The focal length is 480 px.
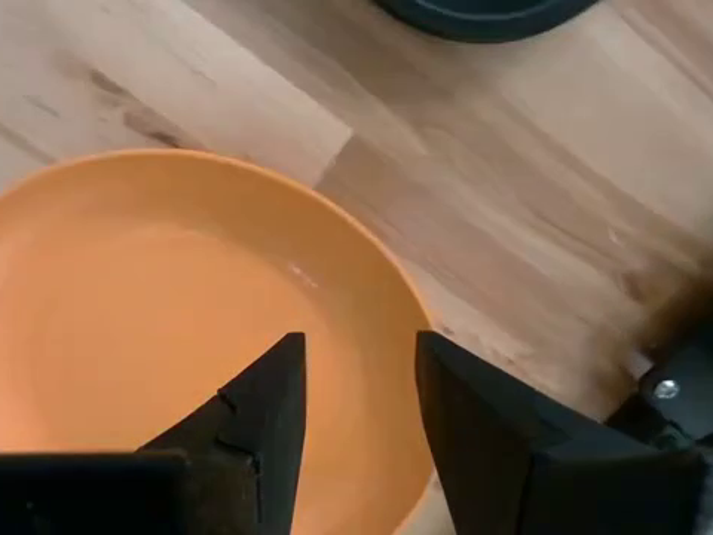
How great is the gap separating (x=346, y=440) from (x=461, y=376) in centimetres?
20.2

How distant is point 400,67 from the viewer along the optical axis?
8.21 inches

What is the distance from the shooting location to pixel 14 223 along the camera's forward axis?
203 millimetres

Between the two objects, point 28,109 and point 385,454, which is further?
point 385,454

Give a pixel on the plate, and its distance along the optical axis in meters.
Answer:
[134, 342], 0.245 meters

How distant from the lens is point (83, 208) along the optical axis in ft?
0.689

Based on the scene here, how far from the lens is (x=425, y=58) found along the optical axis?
0.208 metres

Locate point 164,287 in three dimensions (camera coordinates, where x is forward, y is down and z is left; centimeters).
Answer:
(23.6, 1.0, 9.7)

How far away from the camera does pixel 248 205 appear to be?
8.49 inches

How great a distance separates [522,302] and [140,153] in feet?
0.630

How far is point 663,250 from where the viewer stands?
24.4 centimetres

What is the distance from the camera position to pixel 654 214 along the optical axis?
23.7 centimetres

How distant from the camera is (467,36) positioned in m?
0.185

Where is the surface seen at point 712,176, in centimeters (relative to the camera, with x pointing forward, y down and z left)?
(23.2, -4.2, -16.3)

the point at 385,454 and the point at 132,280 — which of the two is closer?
the point at 132,280

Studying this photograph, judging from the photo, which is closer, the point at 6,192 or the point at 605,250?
the point at 6,192

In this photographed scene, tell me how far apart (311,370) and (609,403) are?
0.165 meters

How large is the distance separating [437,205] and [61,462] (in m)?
0.210
